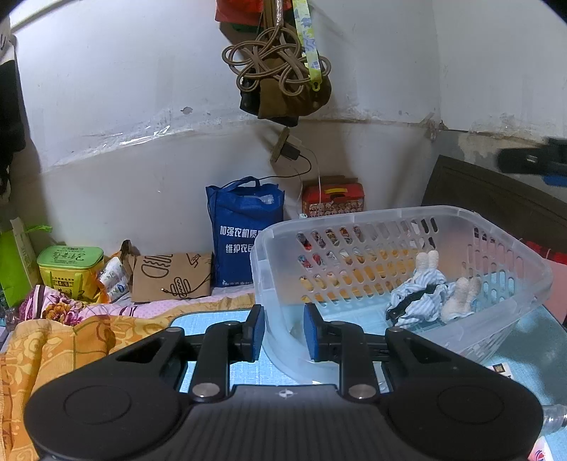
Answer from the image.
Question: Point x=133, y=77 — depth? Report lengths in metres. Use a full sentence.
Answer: The distance from the camera to point x=133, y=77 is 0.655 metres.

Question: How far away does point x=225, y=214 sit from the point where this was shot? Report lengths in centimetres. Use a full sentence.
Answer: The z-distance from the camera to point x=225, y=214 is 86.3 centimetres.

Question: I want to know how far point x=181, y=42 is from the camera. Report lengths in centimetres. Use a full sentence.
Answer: Point x=181, y=42 appears at a camera distance of 65.1 centimetres.

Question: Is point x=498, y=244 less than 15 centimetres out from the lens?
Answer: nope

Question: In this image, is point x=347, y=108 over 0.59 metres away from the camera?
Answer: yep

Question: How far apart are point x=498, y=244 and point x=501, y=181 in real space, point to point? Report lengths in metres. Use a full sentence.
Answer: As the crow flies, point x=498, y=244 to point x=501, y=181 is 0.918 metres.

